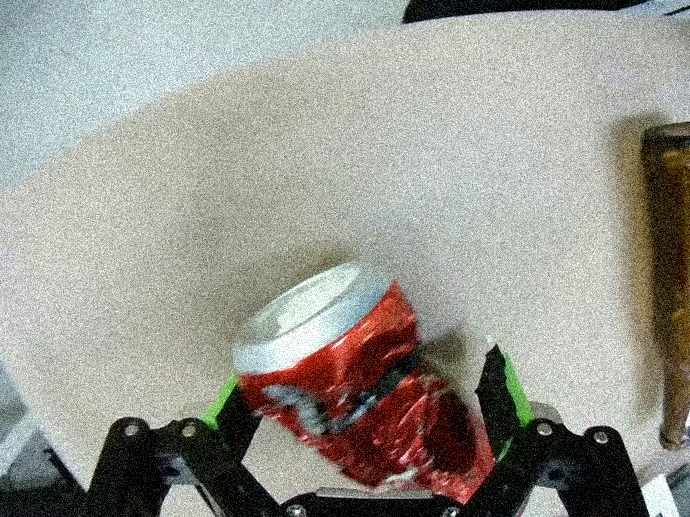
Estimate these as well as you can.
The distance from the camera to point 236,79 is 11.8 cm.
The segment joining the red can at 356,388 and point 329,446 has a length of 2.5 cm.
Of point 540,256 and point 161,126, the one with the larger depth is point 540,256.
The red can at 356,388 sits 11.0 cm from the camera.
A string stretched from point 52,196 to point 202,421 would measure 10.3 cm.
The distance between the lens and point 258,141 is 12.4 cm.
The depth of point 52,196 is 11.9 cm.
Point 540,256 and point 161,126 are 15.2 cm apart.
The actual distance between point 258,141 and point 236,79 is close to 2.3 cm.
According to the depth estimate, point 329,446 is 11.6 cm from the camera.
